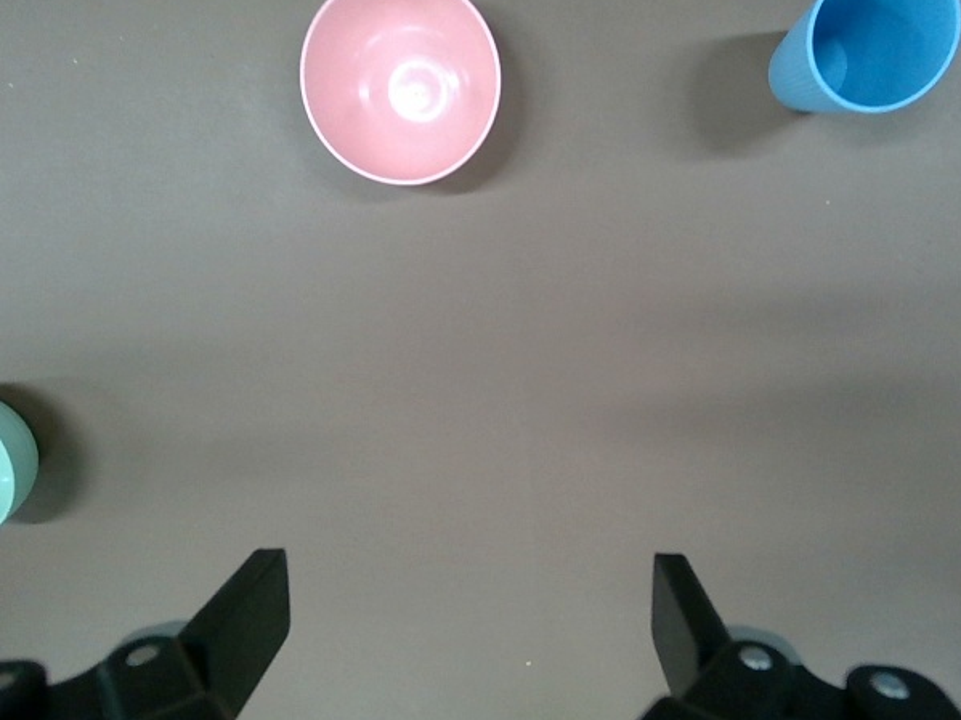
Operator: Could you work out how far sideways the hand has to go to line up with the pink bowl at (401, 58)?
Robot: left 7.0 cm
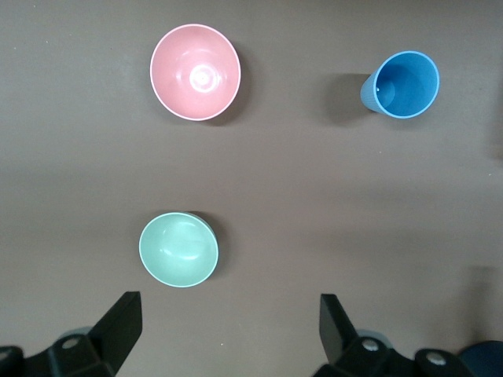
Operator: Could you work out how far sideways the hand has to go to line up with the green bowl at (178, 247)?
Robot: left 12.3 cm
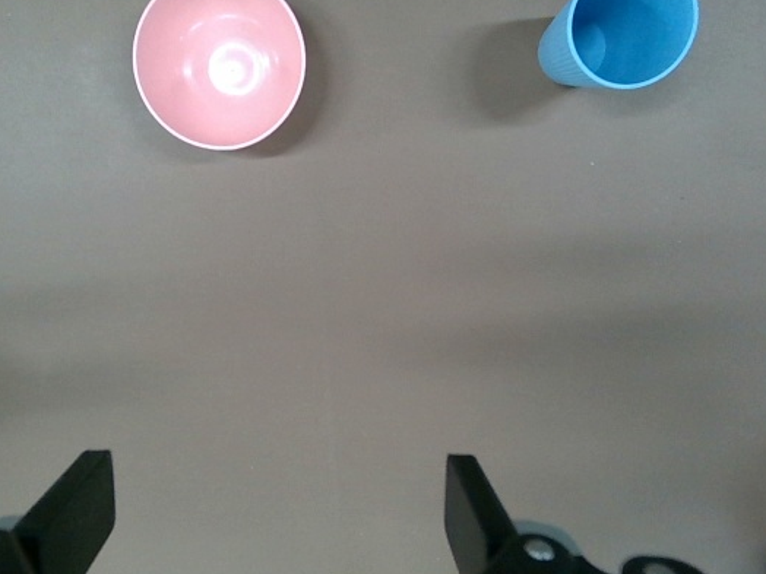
Operator: Could you work out how far sideways the hand has to go to line up with the blue cup at (626, 28)?
Robot: right 24.7 cm
